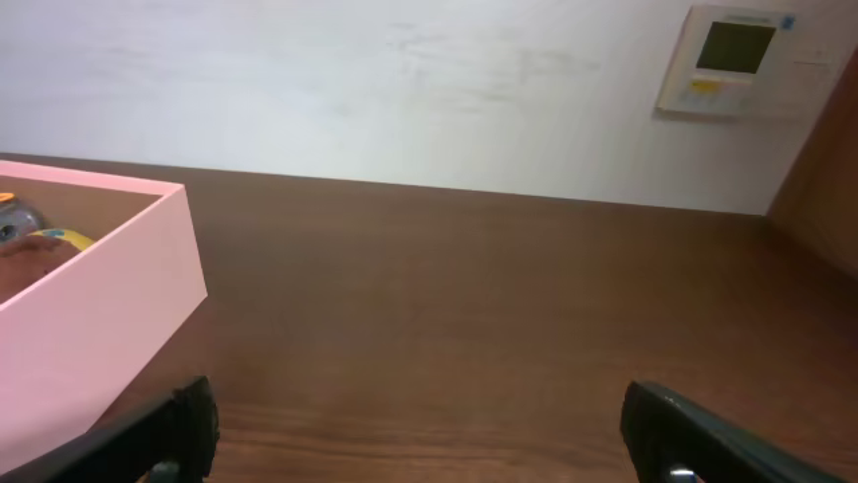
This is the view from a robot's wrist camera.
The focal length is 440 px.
From where this photo was taken, how far away is the brown plush toy? Answer in cm. Tell me briefly.
Close to 24.7 cm.
lateral delta fingertips to the brown plush toy
Answer in cm. Tell me briefly.
Something like 22.5 cm to the left.
